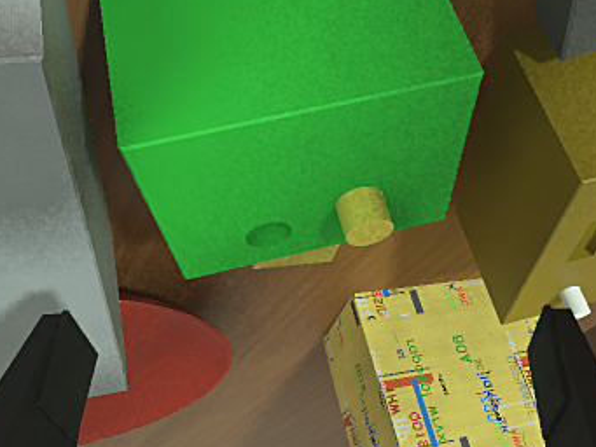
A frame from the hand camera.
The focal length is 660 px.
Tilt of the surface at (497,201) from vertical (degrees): 0
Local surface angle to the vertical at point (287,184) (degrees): 90
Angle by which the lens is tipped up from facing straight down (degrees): 60
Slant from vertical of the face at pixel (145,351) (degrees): 90
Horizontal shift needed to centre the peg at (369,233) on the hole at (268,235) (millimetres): 22
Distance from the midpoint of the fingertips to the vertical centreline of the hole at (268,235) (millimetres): 22
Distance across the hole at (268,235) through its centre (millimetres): 11
